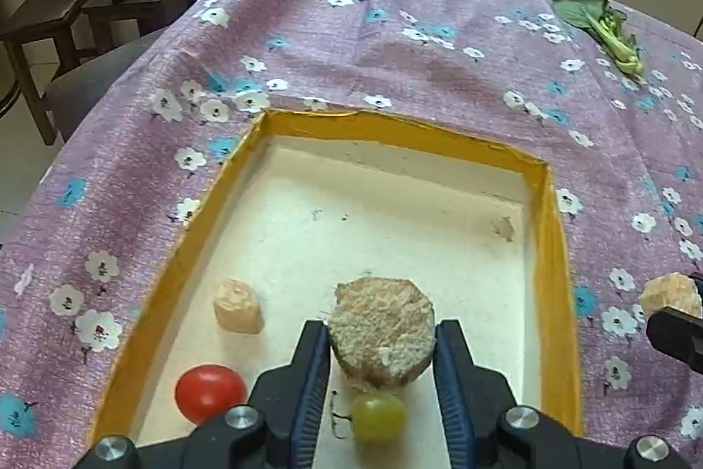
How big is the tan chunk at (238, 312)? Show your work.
True size ≈ 2.7 cm
Endpoints: (229, 278), (243, 332)
Size in pixels = √((243 − 229)² + (332 − 278)²) = 56 px
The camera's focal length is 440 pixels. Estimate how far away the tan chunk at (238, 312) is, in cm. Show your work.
Distance from the camera = focal length × true size / size in pixels = 440 × 2.7 / 56 = 21.2 cm
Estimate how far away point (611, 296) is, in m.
0.255
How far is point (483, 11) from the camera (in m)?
0.475
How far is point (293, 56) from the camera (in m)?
0.351
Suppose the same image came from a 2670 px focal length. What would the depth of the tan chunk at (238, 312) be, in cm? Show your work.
Distance from the camera = focal length × true size / size in pixels = 2670 × 2.7 / 56 = 128.7 cm
